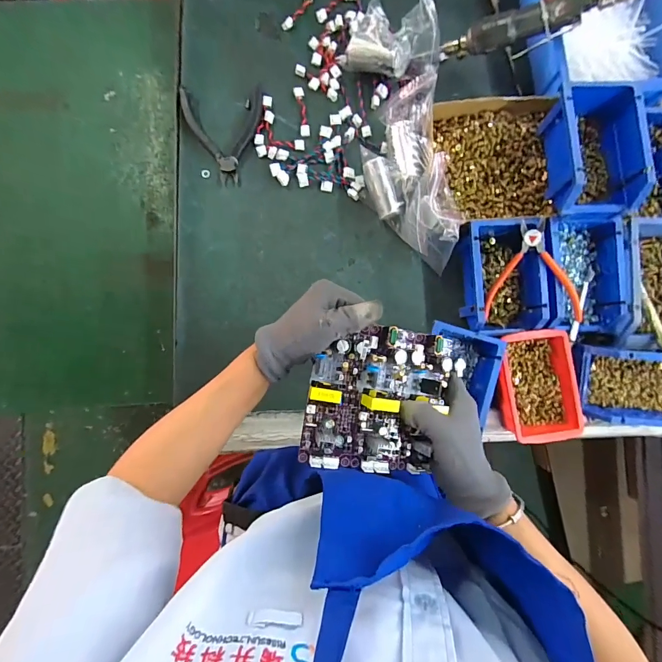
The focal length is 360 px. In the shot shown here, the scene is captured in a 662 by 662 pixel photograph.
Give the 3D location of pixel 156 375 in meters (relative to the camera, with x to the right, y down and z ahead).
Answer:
(-0.290, 0.074, 0.623)

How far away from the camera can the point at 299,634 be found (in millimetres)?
204

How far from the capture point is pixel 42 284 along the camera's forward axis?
2.100 feet

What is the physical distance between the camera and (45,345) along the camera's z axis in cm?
65.8

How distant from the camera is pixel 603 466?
1.170 m

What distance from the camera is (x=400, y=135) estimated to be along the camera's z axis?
1.647 feet

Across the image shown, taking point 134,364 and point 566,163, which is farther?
point 134,364

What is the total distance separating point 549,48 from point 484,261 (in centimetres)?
31.4

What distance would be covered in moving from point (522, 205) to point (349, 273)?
264 millimetres

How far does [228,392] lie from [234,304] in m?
0.223

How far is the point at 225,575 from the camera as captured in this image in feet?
0.754

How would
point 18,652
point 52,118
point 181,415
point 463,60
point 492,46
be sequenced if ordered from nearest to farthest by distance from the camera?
point 18,652 < point 181,415 < point 492,46 < point 463,60 < point 52,118

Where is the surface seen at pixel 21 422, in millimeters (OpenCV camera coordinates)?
(-1028, 306, 1266)

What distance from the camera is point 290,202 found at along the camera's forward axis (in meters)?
0.553

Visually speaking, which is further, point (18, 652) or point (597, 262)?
point (597, 262)

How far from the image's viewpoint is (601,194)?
483 mm

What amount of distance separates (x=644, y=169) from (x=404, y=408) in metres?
0.424

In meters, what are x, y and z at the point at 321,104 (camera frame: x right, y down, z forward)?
(-0.013, -0.350, 0.556)

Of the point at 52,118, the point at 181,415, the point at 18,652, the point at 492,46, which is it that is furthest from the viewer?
the point at 52,118

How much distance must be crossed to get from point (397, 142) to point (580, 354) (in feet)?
1.303

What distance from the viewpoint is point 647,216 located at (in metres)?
0.522

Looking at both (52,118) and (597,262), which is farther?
(52,118)

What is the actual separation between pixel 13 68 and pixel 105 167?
0.205 meters
